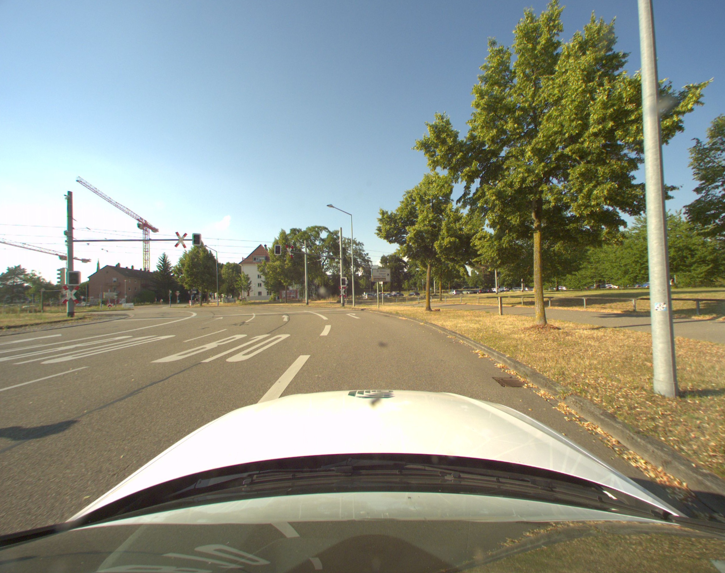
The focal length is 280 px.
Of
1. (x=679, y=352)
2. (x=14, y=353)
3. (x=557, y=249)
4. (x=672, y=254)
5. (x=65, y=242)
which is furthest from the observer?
(x=672, y=254)

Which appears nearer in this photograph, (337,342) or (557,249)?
(337,342)

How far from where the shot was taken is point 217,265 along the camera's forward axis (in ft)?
171

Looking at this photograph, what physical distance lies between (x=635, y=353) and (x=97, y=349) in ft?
44.3

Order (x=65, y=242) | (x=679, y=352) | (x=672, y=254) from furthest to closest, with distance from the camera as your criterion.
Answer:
(x=672, y=254) > (x=65, y=242) > (x=679, y=352)

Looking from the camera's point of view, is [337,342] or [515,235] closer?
[337,342]

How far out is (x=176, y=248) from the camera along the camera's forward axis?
2250cm

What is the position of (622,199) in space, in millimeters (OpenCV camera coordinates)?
(5552, -1825, 5769)

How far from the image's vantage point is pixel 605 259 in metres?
35.1

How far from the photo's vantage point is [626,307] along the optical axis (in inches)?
523

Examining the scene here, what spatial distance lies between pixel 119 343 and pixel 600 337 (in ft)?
47.5

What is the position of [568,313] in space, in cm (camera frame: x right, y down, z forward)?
(994, 127, 1311)

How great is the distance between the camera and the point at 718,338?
637 cm

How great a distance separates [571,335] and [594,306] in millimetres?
10707

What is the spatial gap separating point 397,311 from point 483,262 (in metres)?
10.2

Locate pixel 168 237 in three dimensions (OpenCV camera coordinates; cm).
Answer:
(-1549, -383, 2225)

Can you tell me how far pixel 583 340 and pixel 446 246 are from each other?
9720 millimetres

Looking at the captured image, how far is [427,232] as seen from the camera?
16525 mm

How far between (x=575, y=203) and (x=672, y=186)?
7.30 ft

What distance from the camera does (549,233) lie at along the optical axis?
29.4 ft

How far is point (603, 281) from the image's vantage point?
148 ft

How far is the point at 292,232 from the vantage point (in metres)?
48.3

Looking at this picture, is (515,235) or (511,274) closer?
(515,235)
